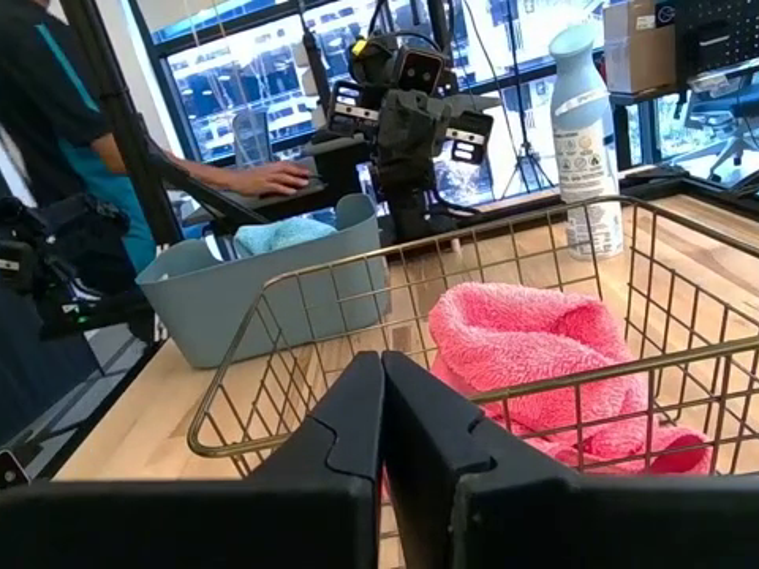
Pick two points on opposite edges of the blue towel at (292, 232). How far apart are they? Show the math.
Actual span ≈ 10.5 cm
Edges: (236, 243), (331, 226)
Span in pixels = √((331 - 236)² + (243 - 226)²) = 97 px
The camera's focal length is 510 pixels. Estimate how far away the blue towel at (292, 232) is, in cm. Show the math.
Distance = focal length · actual span / span in pixels = 510 · 10.5 / 97 = 55.2 cm
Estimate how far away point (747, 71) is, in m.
1.969
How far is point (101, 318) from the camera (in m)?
0.857
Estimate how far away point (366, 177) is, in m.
1.197
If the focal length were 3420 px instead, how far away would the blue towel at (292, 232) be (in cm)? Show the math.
Distance = focal length · actual span / span in pixels = 3420 · 10.5 / 97 = 370.2 cm
